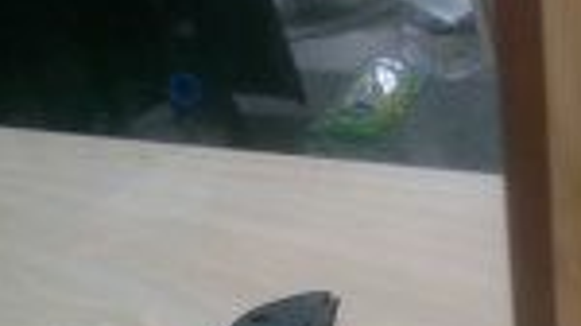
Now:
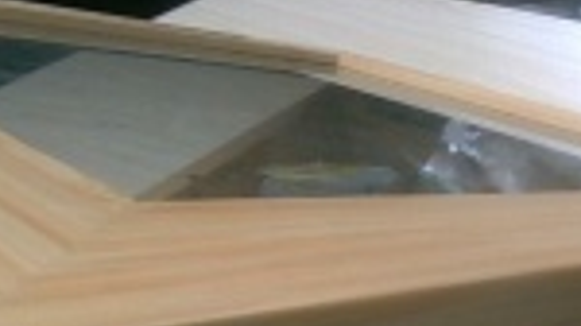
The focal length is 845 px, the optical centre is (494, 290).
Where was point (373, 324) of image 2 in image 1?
out of view
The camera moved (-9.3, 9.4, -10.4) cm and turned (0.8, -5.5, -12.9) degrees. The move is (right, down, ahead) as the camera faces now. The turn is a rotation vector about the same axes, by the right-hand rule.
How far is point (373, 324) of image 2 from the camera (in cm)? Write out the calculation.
In image 1: out of view, so can't triangulate
Depth ≈ 7.0 cm
